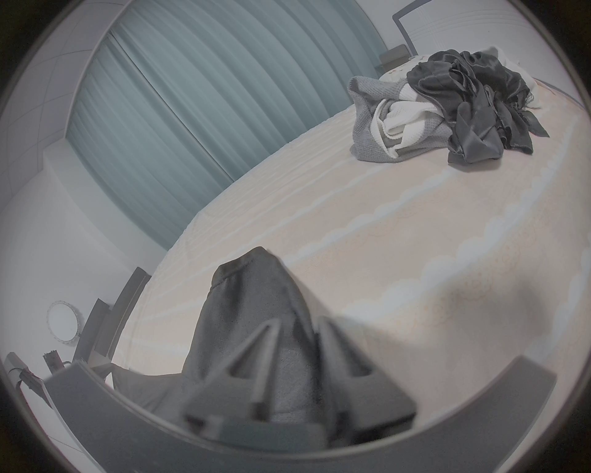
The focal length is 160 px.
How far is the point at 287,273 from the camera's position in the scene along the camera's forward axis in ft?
0.503

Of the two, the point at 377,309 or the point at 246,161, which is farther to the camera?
the point at 246,161

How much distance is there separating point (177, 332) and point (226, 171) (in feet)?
4.658

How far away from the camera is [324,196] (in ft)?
0.693

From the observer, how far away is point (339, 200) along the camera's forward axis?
0.611ft

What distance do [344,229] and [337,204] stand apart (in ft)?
0.145

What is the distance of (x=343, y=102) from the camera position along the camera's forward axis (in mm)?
976

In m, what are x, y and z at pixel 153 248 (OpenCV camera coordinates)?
(-2.004, 0.165, 1.778)

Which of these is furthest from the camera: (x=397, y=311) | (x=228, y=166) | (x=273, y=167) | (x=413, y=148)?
(x=228, y=166)

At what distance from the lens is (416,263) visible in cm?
9.0

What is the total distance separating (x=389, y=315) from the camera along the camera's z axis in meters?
0.080

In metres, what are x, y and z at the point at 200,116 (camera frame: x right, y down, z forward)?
(-0.784, -0.988, 0.992)

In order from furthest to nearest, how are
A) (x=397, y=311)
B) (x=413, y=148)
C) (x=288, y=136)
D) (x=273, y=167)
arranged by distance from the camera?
(x=288, y=136) > (x=273, y=167) > (x=413, y=148) > (x=397, y=311)

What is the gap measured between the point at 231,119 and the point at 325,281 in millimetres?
1435

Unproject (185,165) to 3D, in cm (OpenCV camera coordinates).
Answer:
(-105.6, -68.2, 125.7)

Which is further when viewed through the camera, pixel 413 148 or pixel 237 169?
pixel 237 169

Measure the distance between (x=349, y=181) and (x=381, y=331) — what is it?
0.587 feet

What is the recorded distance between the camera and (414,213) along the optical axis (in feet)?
0.371

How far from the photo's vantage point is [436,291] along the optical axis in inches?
2.81

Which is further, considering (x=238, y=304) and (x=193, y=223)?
(x=193, y=223)

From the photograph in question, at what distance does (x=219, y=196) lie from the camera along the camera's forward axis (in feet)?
3.401

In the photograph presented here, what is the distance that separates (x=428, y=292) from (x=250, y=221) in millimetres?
294

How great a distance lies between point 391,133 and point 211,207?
957mm
